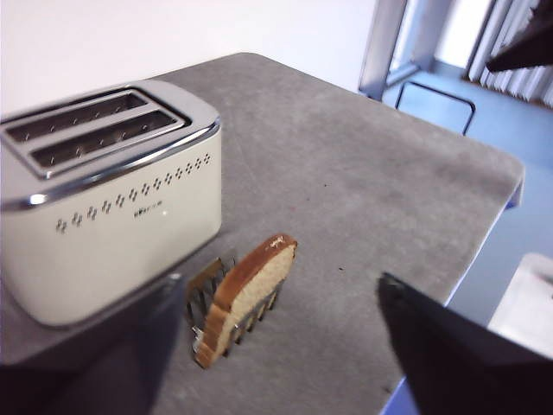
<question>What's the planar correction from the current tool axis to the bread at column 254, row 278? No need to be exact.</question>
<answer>left by 2 centimeters and down by 10 centimeters</answer>
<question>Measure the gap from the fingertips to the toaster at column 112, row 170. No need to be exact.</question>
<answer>approx. 27 centimeters</answer>
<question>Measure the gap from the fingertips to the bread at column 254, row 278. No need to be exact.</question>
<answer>approx. 20 centimeters</answer>
